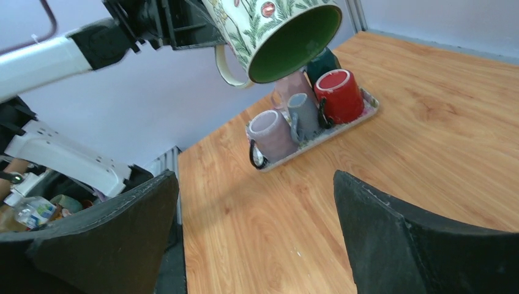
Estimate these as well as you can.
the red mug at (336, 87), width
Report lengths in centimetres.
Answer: 9.1
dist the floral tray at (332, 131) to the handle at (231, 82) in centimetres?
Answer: 31.1
